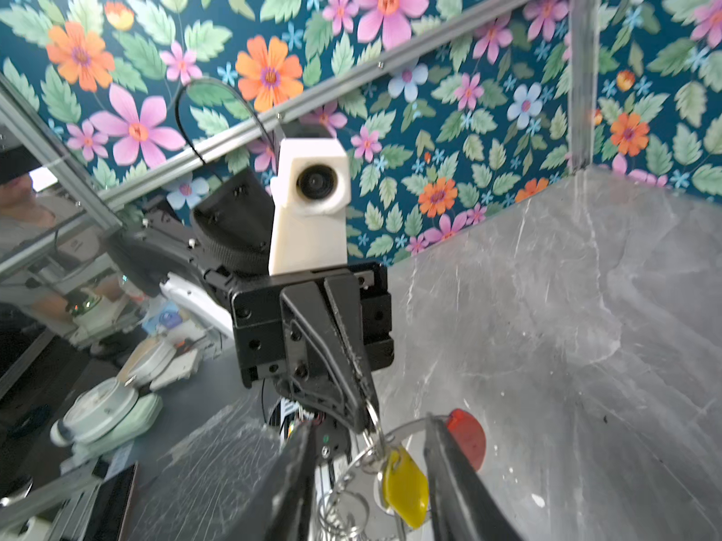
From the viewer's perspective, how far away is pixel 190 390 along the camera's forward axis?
27.11 inches

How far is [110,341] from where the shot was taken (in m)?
1.149

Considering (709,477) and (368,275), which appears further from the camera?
(709,477)

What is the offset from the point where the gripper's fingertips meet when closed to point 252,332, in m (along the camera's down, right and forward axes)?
(-0.014, -0.064, 0.084)

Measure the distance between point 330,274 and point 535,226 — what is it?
0.613 metres

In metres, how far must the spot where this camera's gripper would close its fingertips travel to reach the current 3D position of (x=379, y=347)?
0.114

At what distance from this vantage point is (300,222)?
0.173m

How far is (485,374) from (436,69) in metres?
0.560

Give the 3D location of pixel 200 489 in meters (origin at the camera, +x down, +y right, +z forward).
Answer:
(0.329, -0.256, 0.506)

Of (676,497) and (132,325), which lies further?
(132,325)

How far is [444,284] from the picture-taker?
0.629 meters

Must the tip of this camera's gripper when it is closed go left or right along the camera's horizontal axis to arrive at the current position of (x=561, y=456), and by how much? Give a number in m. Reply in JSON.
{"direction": "right", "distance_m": 0.233}

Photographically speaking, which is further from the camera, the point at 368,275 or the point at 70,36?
the point at 70,36

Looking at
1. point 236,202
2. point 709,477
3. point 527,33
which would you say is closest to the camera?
point 236,202

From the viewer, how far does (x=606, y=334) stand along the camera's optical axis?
1.411ft

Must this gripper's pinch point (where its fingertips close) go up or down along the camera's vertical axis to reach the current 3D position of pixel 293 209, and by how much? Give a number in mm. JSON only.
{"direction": "up", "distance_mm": 78}

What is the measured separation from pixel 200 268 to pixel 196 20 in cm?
43.8

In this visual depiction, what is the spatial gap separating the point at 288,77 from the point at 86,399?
0.740 metres

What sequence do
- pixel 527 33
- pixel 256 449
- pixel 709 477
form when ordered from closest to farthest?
pixel 709 477 < pixel 256 449 < pixel 527 33

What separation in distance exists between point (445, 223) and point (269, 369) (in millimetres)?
685

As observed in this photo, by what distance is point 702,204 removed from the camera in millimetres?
518

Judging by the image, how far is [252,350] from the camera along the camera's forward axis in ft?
0.605

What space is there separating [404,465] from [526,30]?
0.798m

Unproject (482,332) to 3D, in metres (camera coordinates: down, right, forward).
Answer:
(0.097, 0.207, 0.513)

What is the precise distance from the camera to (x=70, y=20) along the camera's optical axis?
1.547ft

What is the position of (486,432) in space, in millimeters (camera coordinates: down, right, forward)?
(201, 167, 407)

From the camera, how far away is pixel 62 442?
0.613m
